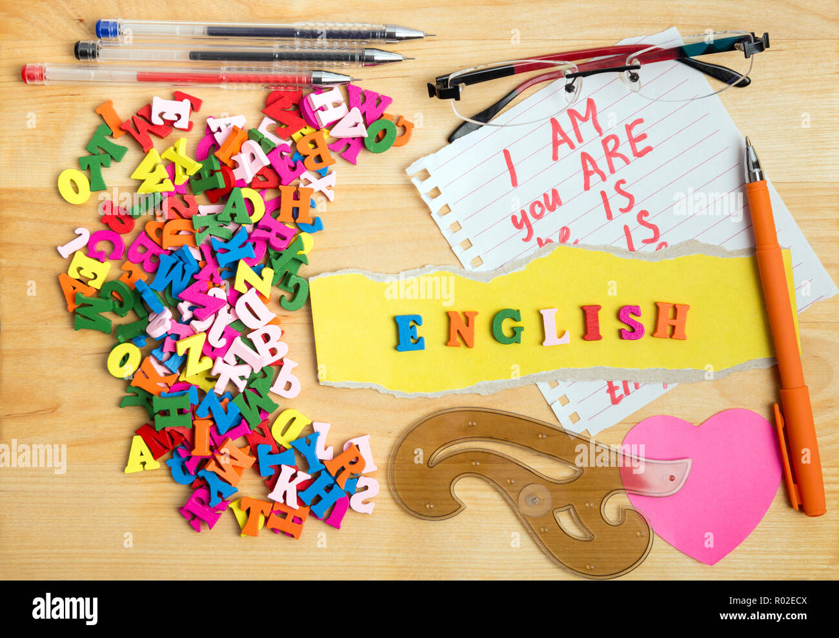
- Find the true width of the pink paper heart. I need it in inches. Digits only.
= 2.6
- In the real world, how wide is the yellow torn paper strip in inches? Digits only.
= 2.1
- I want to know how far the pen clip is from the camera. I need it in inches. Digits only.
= 10.6
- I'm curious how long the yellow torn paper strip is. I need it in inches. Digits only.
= 7.8
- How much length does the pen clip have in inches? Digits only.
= 1.7
